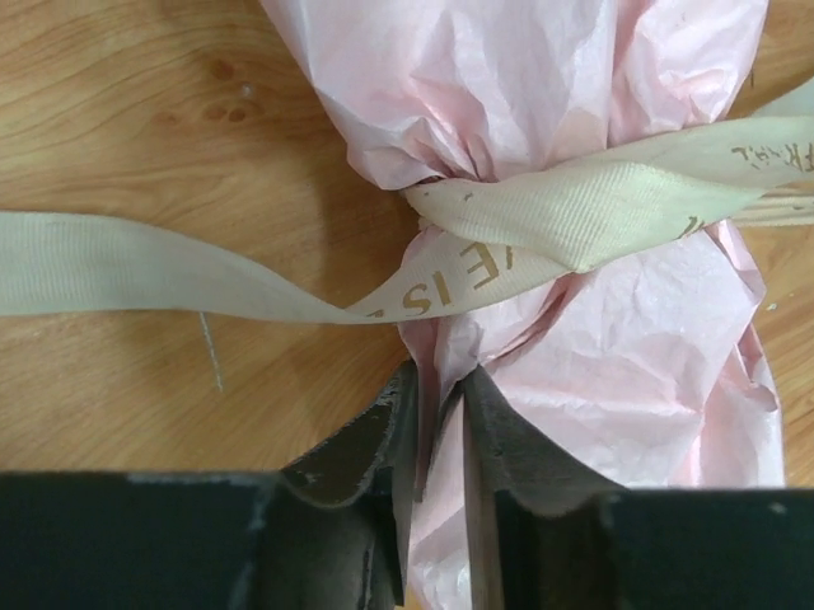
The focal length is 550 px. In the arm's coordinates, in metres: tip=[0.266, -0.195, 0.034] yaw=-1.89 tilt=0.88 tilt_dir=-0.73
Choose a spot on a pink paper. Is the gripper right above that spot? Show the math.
Pink paper: at (475, 89)
Going straight down, the gripper lands at: (441, 374)
Offset right in the picture ≈ -0.006 m, after correcting for the viewing angle (in raw pixels, the point is right of the landing spot)
Offset up in the picture ≈ 0.067 m
Picture right, in the arm's axes = (cos(yaw), sin(yaw)) = (cos(-1.89), sin(-1.89)) = (-0.314, -0.949)
Picture up, in the arm's axes = (-sin(yaw), cos(yaw)) = (0.949, -0.314)
Move = offset right × picture right + offset up × picture up = -0.006 × (-0.314, -0.949) + 0.067 × (0.949, -0.314) = (0.065, -0.015) m
Goal = tip + move = (0.266, -0.195) + (0.065, -0.015) = (0.331, -0.210) m
Distance to move = √(0.065² + (-0.015)²) = 0.067 m
Lined up (within 0.02 m)? 0.067 ≥ 0.02, so no
